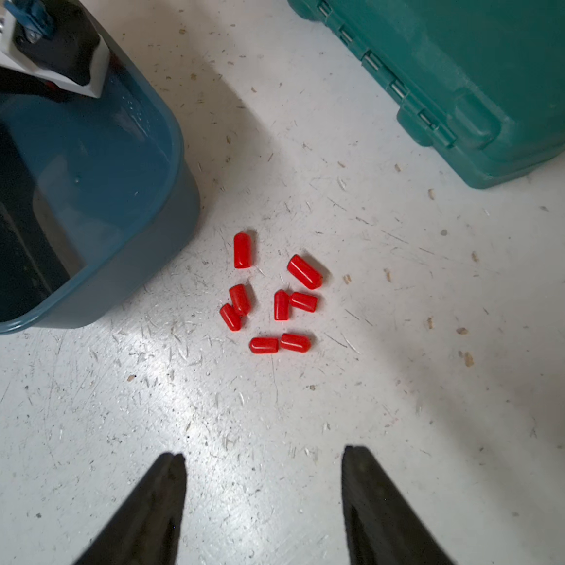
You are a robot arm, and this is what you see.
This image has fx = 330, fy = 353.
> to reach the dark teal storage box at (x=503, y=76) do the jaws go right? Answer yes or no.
yes
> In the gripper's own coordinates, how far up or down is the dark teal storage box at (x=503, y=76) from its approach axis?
up by 10.2 cm
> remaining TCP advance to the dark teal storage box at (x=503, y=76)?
11.4 cm
